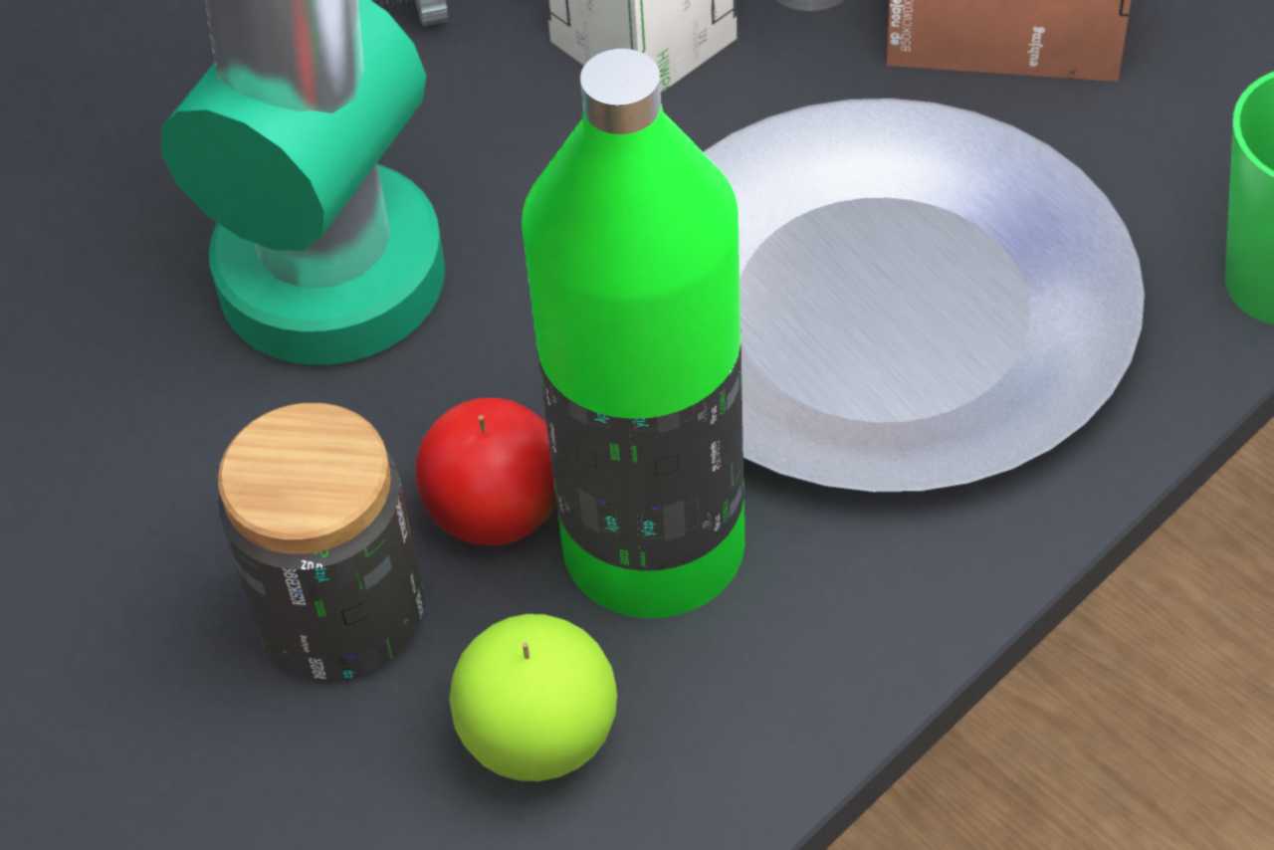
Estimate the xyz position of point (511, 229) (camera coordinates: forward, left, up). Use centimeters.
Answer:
(128.5, 6.7, 10.5)

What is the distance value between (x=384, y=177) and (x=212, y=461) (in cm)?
18.0

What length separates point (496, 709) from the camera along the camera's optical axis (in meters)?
1.036

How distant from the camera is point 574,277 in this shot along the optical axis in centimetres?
94.9

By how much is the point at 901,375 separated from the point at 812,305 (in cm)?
6.4

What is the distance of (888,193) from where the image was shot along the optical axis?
4.204ft

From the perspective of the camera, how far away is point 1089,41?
4.294 feet

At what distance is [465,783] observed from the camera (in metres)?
1.083

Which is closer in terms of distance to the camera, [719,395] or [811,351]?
[719,395]

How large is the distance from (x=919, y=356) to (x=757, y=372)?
0.269 ft

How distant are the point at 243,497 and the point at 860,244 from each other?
1.261ft

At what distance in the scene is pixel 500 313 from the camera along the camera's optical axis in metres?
1.250

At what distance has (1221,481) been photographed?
2.122 metres

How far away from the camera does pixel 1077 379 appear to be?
1.185 meters

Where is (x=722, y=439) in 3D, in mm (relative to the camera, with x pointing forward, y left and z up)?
(1048, -37, -6)

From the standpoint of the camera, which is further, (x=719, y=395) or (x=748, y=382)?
(x=748, y=382)

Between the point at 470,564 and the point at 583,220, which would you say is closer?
the point at 583,220
